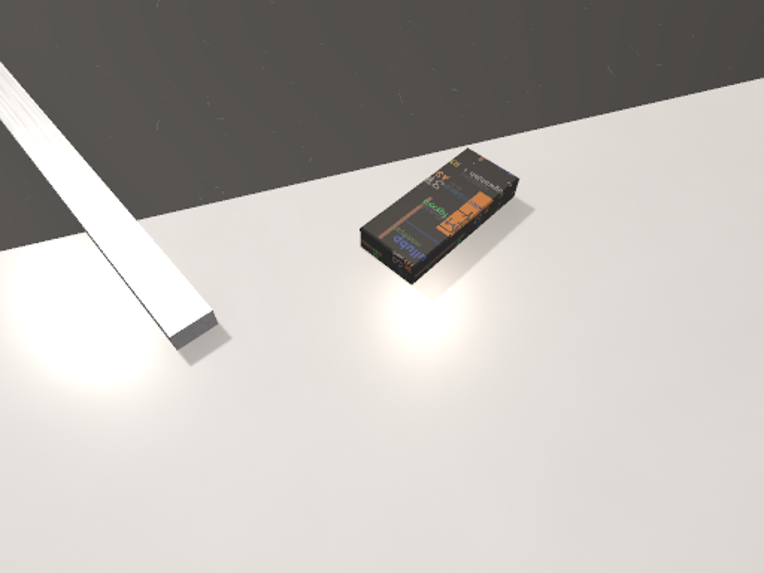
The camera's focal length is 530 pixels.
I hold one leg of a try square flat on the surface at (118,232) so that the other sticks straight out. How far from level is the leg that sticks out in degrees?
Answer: 90
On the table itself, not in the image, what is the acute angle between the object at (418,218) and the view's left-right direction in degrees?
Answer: 47
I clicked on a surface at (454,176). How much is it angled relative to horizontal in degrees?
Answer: 0
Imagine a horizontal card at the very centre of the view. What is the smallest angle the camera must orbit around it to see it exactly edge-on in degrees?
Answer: 54
